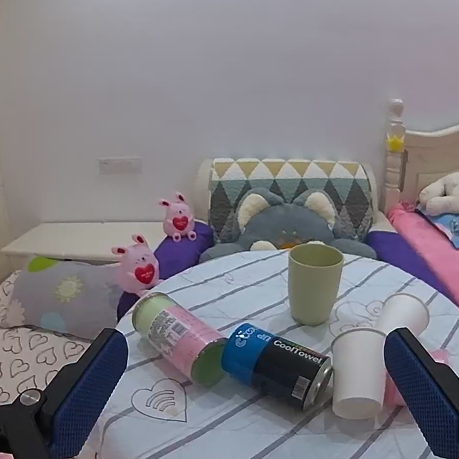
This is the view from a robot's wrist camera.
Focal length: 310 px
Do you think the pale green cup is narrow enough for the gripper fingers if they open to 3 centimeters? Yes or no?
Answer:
No.
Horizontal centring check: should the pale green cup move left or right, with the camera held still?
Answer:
Left.
